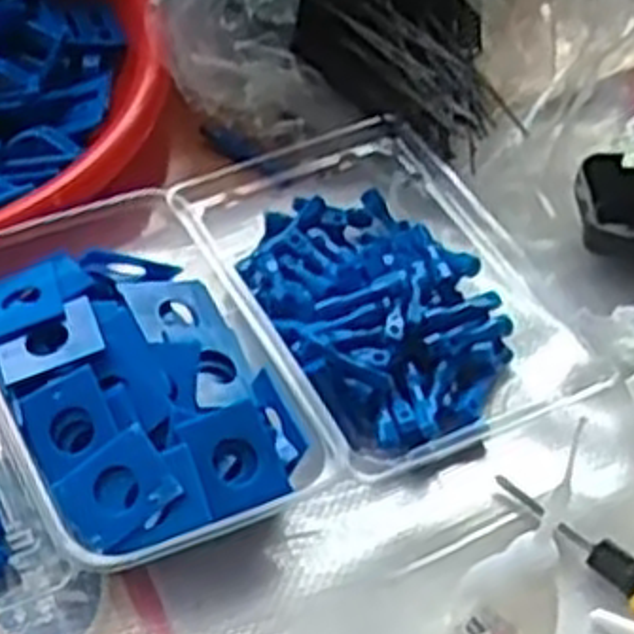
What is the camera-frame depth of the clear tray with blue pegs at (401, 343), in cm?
51.3
